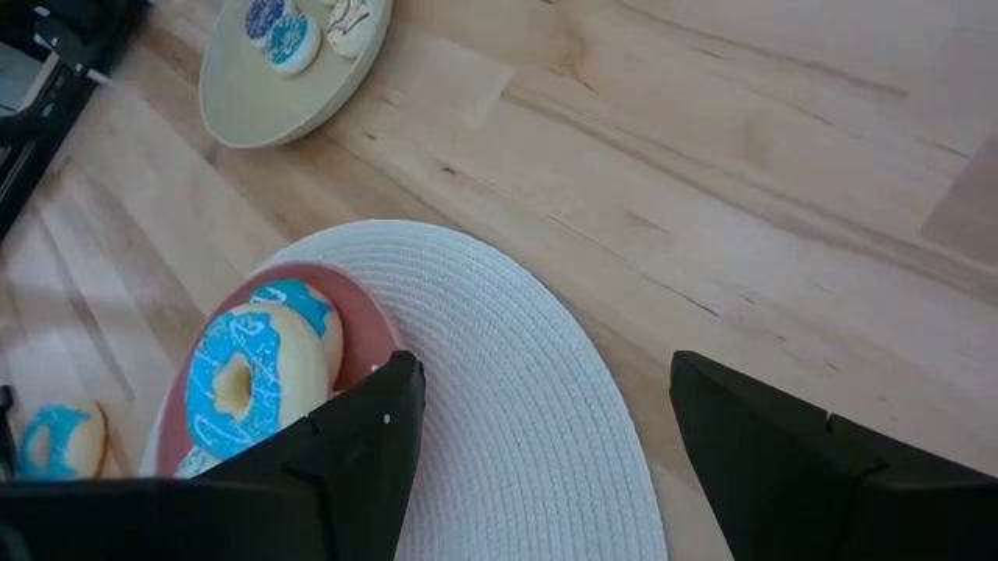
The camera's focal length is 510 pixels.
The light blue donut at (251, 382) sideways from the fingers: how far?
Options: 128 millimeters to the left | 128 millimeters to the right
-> 128 millimeters to the left
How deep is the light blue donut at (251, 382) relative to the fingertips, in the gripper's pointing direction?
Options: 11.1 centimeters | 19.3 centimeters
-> 11.1 centimeters
